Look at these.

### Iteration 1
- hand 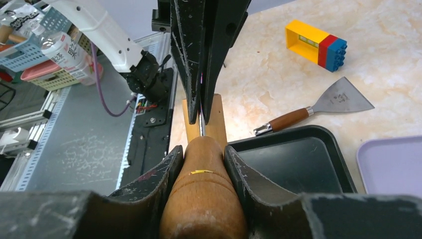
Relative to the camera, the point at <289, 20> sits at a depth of 59.0 cm.
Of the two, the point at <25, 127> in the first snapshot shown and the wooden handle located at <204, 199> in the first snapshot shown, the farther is the point at <25, 127> in the first snapshot shown.

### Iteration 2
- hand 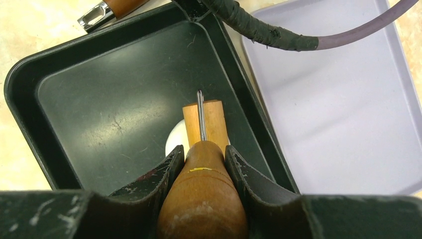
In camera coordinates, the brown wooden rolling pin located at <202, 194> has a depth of 7.2 cm.
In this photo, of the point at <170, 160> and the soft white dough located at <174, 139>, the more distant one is the soft white dough located at <174, 139>.
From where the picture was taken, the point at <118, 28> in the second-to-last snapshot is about 44.0 cm away.
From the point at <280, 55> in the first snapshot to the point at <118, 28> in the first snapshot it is 38.1 cm.
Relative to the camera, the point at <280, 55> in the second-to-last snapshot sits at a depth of 54.1 cm.
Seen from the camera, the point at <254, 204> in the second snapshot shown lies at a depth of 3.3 cm.
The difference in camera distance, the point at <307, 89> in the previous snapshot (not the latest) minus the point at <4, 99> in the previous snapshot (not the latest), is -223.1 cm.
